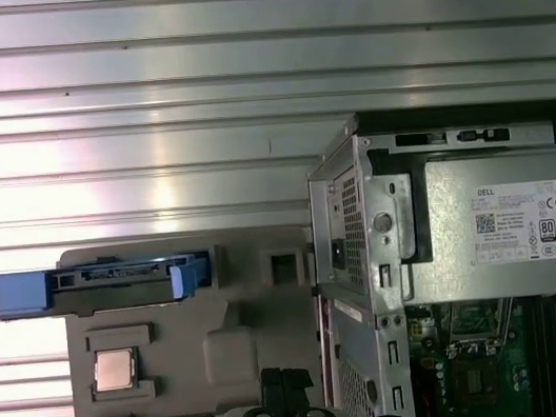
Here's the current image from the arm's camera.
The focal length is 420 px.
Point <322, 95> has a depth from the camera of 39.6 centimeters.
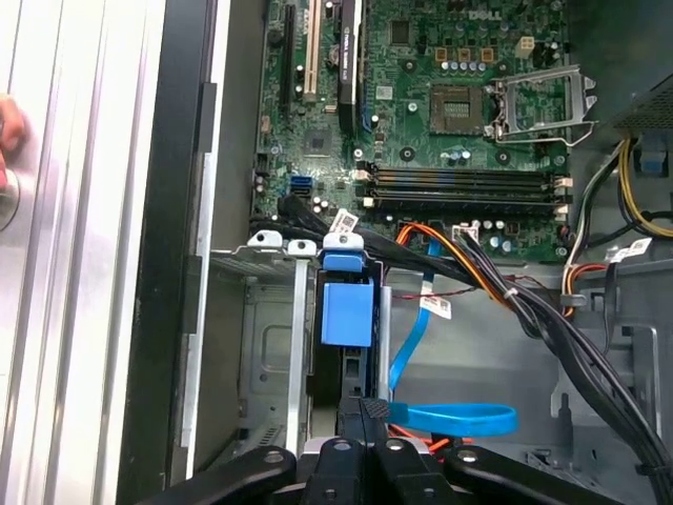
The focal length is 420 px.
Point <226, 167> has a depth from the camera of 25.8 centimeters.
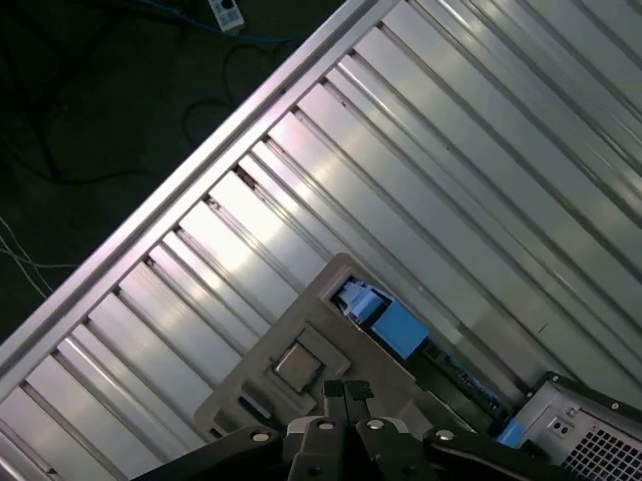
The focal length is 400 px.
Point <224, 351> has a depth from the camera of 37.1 centimeters.
